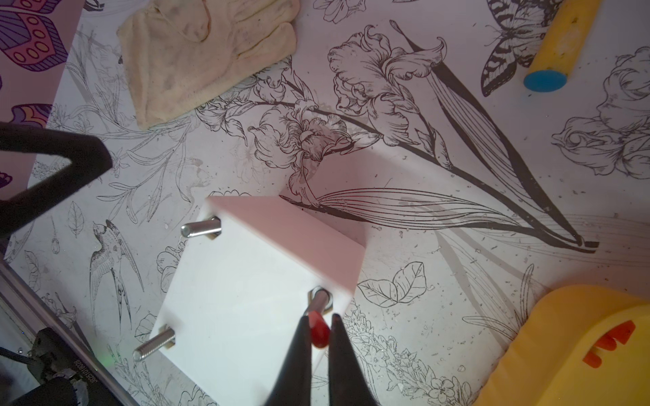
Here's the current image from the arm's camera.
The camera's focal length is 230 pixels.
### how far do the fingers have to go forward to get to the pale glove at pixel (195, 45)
About 255 mm along the axis.

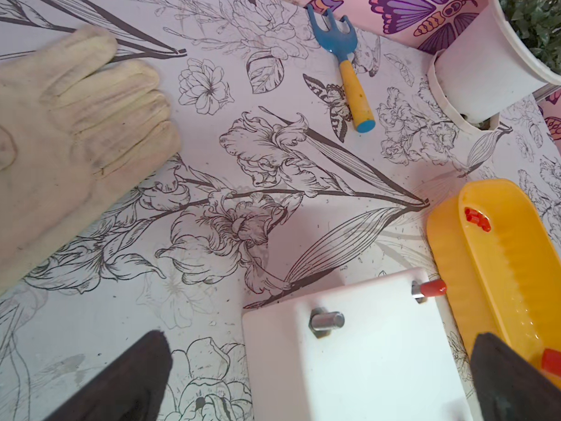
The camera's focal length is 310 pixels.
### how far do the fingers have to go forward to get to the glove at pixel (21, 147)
About 146 mm along the axis.

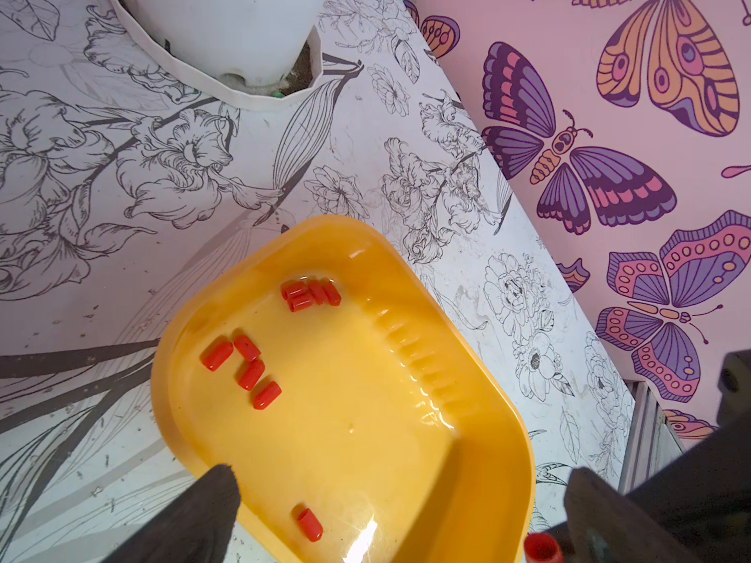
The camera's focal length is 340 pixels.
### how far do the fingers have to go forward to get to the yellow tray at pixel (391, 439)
About 127 mm along the axis.

